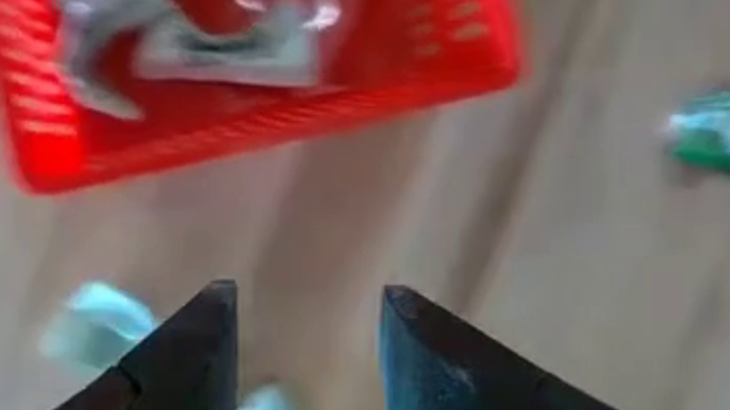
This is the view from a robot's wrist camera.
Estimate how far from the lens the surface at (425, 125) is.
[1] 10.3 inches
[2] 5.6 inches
[1] 10.3 inches
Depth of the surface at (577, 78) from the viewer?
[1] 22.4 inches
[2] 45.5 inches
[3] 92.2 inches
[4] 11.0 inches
[4] 11.0 inches
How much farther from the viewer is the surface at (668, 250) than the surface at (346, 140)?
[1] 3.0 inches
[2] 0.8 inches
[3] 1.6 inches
[3] 1.6 inches
